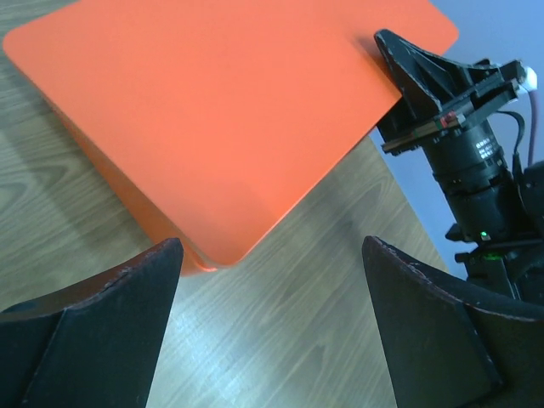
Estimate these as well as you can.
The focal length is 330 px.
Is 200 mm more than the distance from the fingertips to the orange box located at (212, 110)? yes
